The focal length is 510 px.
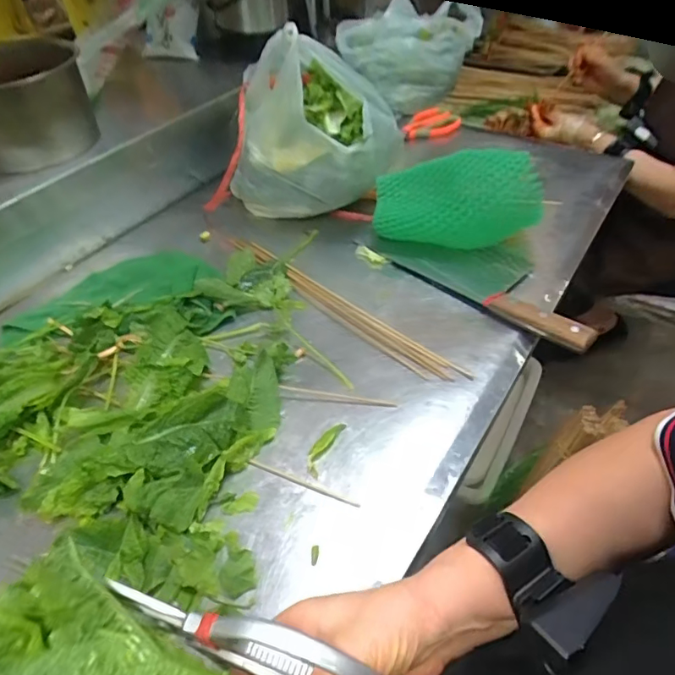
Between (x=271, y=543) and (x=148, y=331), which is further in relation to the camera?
(x=148, y=331)

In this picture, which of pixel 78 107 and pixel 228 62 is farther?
pixel 228 62

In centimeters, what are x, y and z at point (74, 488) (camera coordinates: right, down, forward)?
(-23.3, 13.3, 44.9)

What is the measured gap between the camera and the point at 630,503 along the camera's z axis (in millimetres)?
311

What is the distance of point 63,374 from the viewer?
1.809 feet

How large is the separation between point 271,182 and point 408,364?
0.367 metres

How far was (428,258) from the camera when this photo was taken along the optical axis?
70.2cm

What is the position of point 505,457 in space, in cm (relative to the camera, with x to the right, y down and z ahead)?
(31.9, 22.8, 96.6)

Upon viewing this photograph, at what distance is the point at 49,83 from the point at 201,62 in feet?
1.580

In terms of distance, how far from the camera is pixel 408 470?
18.44 inches

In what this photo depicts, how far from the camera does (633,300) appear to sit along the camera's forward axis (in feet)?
3.417

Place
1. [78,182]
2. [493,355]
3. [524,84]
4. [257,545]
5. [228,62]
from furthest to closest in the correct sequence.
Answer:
[524,84] > [228,62] > [78,182] > [493,355] > [257,545]

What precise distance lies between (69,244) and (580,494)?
0.740 metres

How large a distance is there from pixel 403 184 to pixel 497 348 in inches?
10.97

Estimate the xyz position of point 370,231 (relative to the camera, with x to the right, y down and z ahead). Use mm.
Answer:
(47, -154, 738)

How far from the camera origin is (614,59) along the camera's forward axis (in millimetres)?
1049

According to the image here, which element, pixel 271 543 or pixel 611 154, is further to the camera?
pixel 611 154

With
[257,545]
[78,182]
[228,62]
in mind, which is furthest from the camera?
[228,62]

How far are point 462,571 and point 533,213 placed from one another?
1.567 ft

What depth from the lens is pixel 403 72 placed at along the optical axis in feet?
3.130

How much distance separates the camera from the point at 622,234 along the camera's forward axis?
93.1cm

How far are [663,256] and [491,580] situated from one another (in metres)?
0.892

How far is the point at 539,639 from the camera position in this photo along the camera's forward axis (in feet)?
0.852
